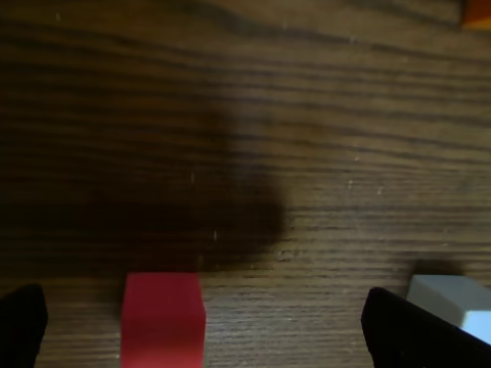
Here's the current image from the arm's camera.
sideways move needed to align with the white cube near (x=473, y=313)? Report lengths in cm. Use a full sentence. The off-center distance of the white cube near (x=473, y=313) from the gripper centerline is 9.5cm to the right.
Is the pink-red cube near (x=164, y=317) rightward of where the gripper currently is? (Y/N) N
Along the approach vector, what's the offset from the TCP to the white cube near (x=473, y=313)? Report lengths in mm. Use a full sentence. The forward offset of the white cube near (x=473, y=313) from the gripper's fingertips along the tool axis is 19mm.
